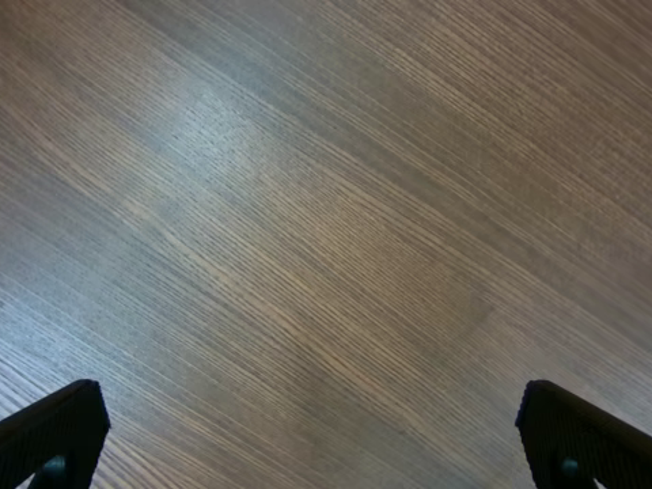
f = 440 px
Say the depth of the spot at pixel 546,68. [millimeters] 281 millimeters.
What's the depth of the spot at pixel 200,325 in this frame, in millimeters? 284 millimeters.
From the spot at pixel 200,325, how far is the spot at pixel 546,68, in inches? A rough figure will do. 11 inches.
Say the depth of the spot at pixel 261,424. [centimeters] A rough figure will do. 29 centimeters.
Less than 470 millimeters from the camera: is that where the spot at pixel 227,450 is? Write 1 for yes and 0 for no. 1
